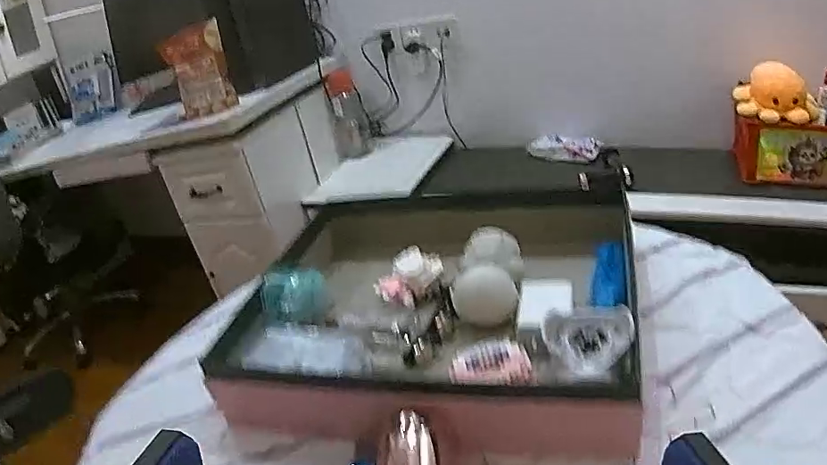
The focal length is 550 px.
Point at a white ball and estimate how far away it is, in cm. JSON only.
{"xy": [484, 293], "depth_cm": 39.3}
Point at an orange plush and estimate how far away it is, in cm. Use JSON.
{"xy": [773, 95], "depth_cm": 100.9}
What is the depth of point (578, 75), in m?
1.359
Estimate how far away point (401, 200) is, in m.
0.506
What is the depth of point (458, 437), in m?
0.315
